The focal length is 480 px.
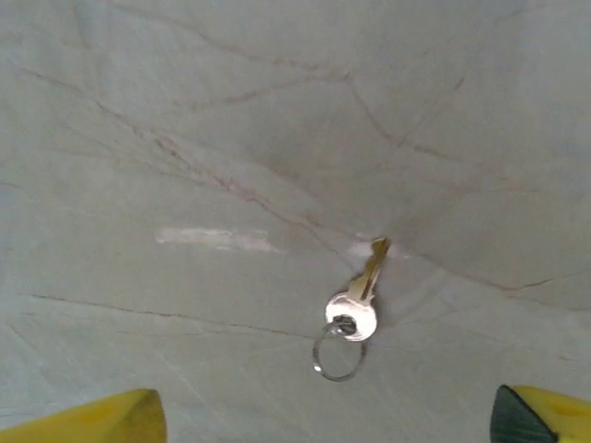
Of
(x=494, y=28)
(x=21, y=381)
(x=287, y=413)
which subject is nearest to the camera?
(x=494, y=28)

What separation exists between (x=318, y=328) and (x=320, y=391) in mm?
22

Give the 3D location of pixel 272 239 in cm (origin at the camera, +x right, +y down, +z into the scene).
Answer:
(-0.6, 0.5, 12.4)

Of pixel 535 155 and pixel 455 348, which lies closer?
pixel 535 155

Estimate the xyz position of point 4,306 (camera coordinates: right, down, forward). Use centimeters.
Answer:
(-9.7, 2.8, 16.2)

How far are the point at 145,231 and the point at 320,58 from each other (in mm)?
68

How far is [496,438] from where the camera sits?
0.292 feet

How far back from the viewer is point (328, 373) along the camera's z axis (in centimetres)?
13.5

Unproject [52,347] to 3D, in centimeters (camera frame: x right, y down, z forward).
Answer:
(-8.2, 4.3, 16.4)

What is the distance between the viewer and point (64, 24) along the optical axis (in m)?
0.12

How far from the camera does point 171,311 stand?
5.62 inches

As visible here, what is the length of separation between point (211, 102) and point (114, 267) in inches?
2.37

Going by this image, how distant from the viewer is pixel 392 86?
101 millimetres

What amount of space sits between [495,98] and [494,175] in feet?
0.05

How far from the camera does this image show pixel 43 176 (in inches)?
5.39

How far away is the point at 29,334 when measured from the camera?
164 millimetres

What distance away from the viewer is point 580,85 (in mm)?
91

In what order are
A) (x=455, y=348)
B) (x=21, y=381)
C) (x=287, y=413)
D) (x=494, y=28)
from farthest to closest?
(x=21, y=381)
(x=287, y=413)
(x=455, y=348)
(x=494, y=28)

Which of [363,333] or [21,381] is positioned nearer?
[363,333]

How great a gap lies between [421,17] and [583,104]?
0.120ft

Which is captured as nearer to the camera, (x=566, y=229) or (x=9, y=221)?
(x=566, y=229)

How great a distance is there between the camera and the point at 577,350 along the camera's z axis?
0.366 feet
